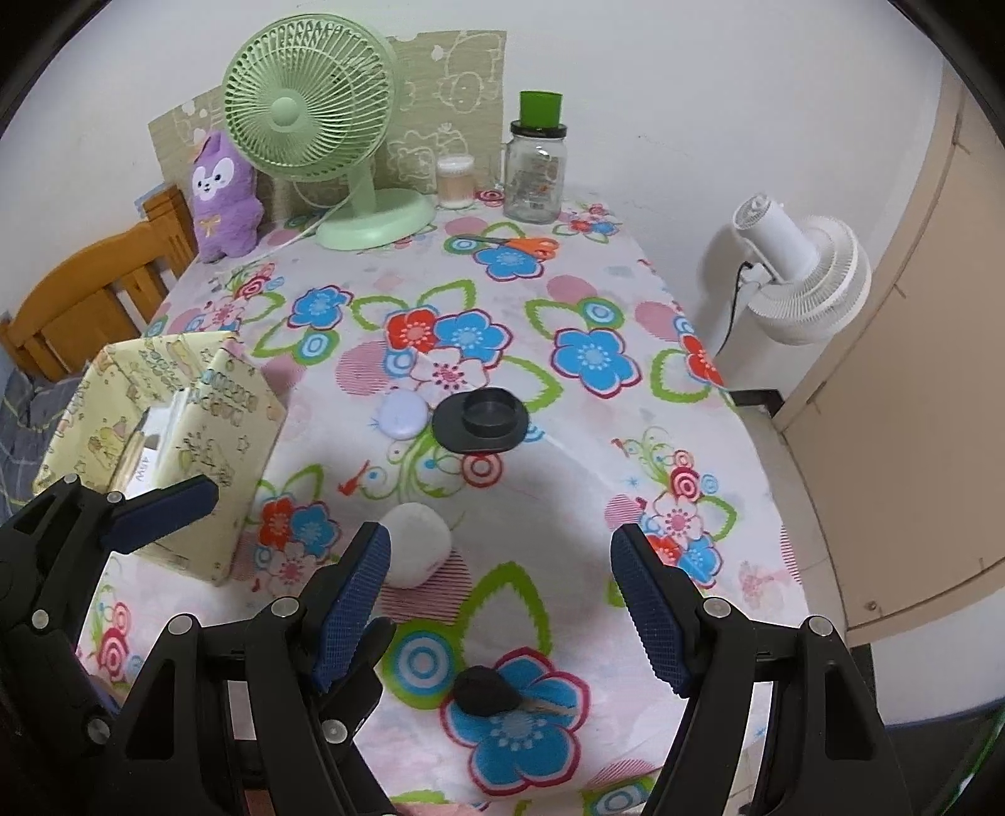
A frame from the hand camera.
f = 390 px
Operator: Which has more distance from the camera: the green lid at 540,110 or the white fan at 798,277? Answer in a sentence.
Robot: Seen from the camera, of the white fan at 798,277 and the green lid at 540,110 the further one is the white fan.
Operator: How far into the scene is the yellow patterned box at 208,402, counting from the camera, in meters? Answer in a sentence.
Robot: Looking through the camera, the yellow patterned box at 208,402 is about 0.188 meters away.
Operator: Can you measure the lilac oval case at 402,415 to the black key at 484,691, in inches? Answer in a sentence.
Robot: The estimated distance from the black key at 484,691 to the lilac oval case at 402,415 is 7.7 inches.
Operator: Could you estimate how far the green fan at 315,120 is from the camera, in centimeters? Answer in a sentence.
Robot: The green fan at 315,120 appears at a camera distance of 25.5 centimeters.
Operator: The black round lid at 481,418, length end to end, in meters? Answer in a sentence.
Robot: The estimated length of the black round lid at 481,418 is 0.073 meters.
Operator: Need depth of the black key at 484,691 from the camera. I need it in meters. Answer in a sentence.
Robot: Along the camera's viewing axis, the black key at 484,691 is 0.180 meters out.
